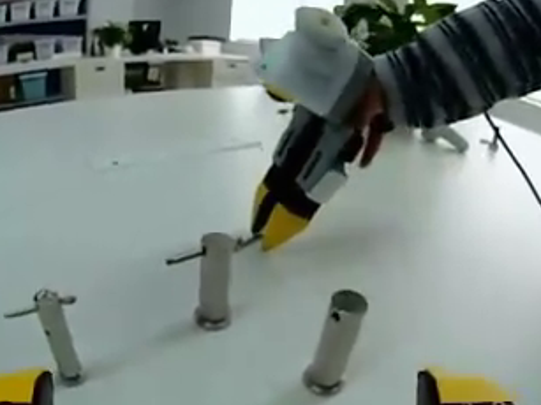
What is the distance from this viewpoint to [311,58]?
0.796 ft

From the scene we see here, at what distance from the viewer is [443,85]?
0.861 ft

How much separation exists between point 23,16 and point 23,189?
4919 millimetres

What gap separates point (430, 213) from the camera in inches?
18.07

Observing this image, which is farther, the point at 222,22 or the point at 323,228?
the point at 222,22

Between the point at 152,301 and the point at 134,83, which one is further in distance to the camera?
the point at 134,83

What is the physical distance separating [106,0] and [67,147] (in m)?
5.126

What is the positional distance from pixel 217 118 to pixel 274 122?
0.126 meters

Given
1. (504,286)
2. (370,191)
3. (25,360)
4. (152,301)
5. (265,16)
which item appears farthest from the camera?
(265,16)

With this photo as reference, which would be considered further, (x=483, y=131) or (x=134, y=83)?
(x=134, y=83)

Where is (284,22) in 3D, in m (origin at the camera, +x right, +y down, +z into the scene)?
(0.186, -1.870, 3.571)

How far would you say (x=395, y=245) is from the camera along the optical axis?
0.374m

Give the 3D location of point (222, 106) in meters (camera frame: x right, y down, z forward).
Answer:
(-0.122, -0.254, 0.959)

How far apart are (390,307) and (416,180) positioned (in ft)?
1.136

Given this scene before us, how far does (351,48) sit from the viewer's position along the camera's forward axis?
0.802 ft

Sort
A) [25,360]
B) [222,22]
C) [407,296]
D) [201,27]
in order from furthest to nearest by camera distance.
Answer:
[201,27]
[222,22]
[407,296]
[25,360]

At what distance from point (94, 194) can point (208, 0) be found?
4935mm

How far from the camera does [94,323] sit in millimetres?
225

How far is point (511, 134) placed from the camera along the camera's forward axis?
1.291 m

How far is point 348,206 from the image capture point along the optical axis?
0.449 m

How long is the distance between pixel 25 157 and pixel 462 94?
59.0 centimetres

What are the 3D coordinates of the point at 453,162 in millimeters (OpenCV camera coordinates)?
(387, -84, 718)

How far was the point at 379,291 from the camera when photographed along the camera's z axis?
0.984 ft
